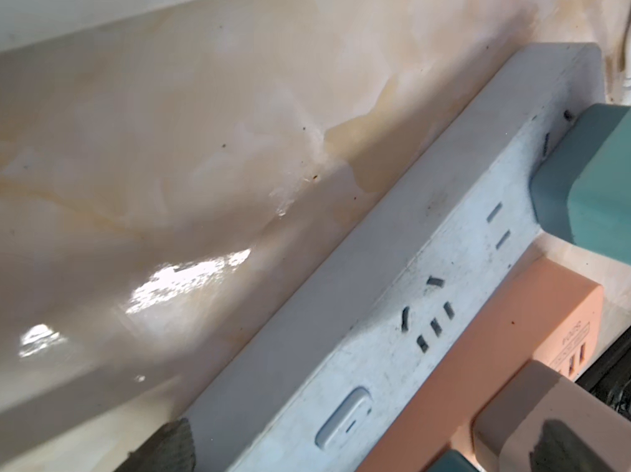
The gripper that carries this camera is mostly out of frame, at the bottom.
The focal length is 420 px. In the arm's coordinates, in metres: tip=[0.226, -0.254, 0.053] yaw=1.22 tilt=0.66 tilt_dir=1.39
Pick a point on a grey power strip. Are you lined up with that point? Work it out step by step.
Grey power strip: pixel (389, 319)
Going straight down, the gripper lands at: (320, 406)
Offset right in the picture ≈ 0.022 m
Offset up in the picture ≈ 0.016 m
Picture right, in the arm's axes = (cos(yaw), sin(yaw)) = (cos(1.22), sin(1.22)) = (0.344, 0.939)
Picture up, in the arm's axes = (-sin(yaw), cos(yaw)) = (-0.939, 0.344)
Move = offset right × picture right + offset up × picture up = 0.022 × (0.344, 0.939) + 0.016 × (-0.939, 0.344) = (-0.007, 0.026) m
New position = tip + move = (0.226, -0.254) + (-0.007, 0.026) = (0.219, -0.228) m
Distance to move = √((-0.007)² + 0.026²) = 0.027 m
Lined up (within 0.02 m)? 0.027 ≥ 0.02, so no
